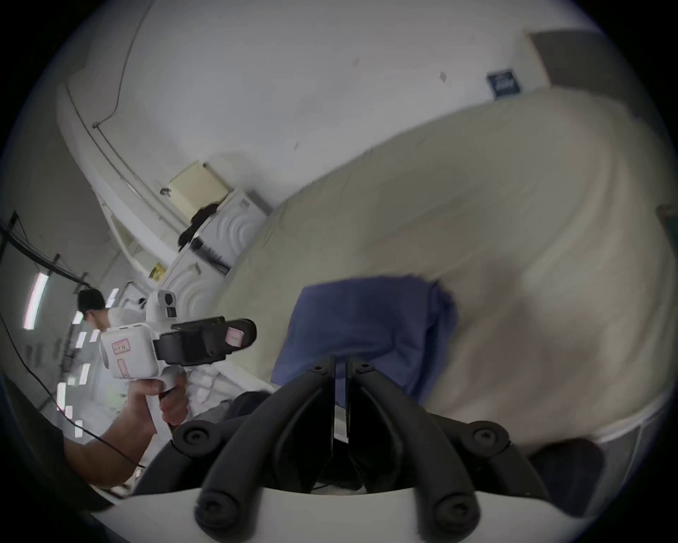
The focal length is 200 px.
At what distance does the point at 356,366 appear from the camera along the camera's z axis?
9.1 centimetres

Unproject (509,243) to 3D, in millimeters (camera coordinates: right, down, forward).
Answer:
(213, -35, 191)

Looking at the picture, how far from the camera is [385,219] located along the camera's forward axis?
396mm

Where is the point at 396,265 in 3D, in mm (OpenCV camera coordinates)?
(88, -9, 299)

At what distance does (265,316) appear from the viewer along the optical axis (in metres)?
0.466

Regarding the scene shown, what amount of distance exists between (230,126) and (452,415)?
176.5 cm

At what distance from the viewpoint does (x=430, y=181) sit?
0.376m

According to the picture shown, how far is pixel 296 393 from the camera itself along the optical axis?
69 mm

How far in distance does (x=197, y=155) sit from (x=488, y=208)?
2110 millimetres

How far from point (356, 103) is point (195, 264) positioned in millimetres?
1344

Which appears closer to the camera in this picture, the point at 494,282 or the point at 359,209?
the point at 494,282

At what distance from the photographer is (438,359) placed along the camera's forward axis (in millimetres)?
171

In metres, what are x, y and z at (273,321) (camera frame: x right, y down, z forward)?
(-0.146, 0.112, 0.423)

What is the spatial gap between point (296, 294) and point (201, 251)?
3.758 ft

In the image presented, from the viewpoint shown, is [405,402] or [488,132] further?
[488,132]

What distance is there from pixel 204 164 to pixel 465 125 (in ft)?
6.524

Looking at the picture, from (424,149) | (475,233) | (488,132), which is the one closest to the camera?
(475,233)

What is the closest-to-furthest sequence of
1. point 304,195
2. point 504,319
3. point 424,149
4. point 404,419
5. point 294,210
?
point 404,419, point 504,319, point 424,149, point 294,210, point 304,195

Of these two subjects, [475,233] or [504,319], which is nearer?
[504,319]

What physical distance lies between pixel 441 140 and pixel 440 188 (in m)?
0.295

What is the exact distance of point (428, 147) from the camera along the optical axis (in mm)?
496

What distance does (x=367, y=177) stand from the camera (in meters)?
0.624

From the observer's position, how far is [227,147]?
1.229 meters
